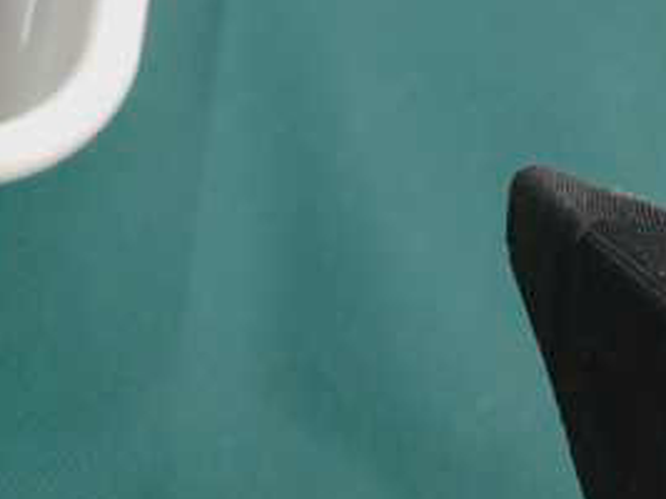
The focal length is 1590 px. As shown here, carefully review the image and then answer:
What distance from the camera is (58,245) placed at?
1.026 feet

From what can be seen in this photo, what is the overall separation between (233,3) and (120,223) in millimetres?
59

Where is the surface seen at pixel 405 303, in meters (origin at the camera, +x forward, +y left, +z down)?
(0.316, -0.014, 0.010)

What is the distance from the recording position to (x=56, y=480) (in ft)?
0.957

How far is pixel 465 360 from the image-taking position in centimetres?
31.2

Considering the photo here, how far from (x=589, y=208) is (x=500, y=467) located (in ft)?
0.544

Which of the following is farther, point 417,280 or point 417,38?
point 417,38

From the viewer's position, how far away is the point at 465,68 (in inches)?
13.48

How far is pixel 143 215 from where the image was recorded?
318 mm

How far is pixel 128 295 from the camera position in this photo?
1.016 feet

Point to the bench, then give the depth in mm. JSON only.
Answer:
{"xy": [335, 53], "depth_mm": 340}

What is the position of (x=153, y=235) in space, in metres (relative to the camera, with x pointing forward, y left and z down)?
(0.316, 0.036, -0.003)

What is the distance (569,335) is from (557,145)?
0.628 ft

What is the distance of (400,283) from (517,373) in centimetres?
2.9

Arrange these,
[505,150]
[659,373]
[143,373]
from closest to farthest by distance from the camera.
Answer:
[659,373] → [143,373] → [505,150]

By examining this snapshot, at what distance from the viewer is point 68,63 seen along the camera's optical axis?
29.0 centimetres

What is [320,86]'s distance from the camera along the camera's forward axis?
33.6cm

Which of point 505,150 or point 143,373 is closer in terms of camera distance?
point 143,373
